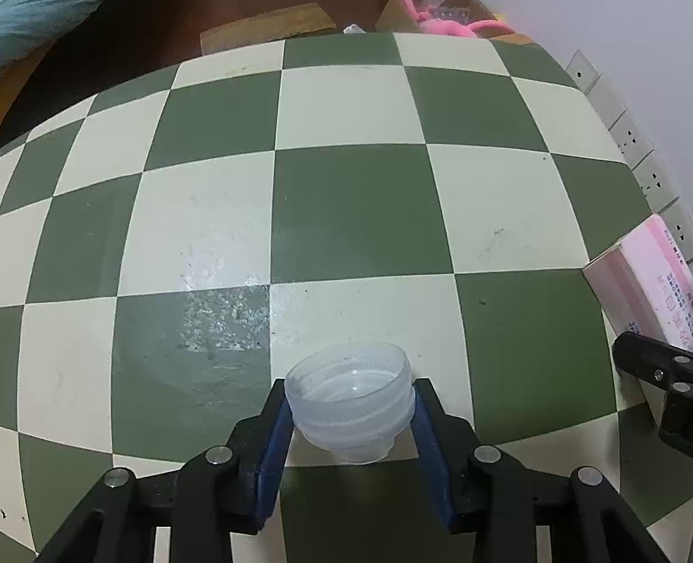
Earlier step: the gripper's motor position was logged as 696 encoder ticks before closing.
- is the surface at <282, 70> nearer to camera compared to the surface at <320, 181>
- No.
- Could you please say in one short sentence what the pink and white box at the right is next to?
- The pink and white box is next to the wall with the row of power sockets.
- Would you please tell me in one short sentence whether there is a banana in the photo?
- No, there is no banana in the photo.
- depth from camera for the green-and-cream checked table seen at <211, 228>
Use metres. Reply in plain English.
- 0.157 metres from the camera.
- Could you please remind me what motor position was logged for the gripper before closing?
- 696 encoder ticks
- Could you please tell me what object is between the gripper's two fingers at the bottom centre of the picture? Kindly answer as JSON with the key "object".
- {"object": "translucent plastic cup-like container"}
